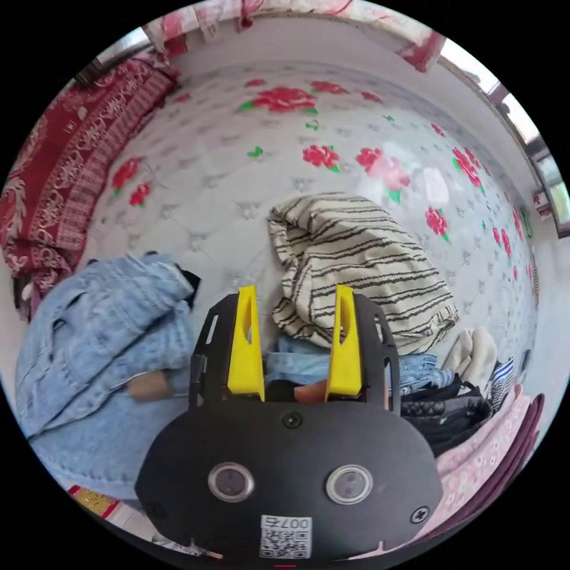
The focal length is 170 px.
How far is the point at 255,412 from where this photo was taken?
0.045 metres

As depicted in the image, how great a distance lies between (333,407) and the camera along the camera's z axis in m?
0.047

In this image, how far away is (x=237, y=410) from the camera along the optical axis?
4.6 centimetres

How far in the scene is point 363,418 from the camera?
0.042 m

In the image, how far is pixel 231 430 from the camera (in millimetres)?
40
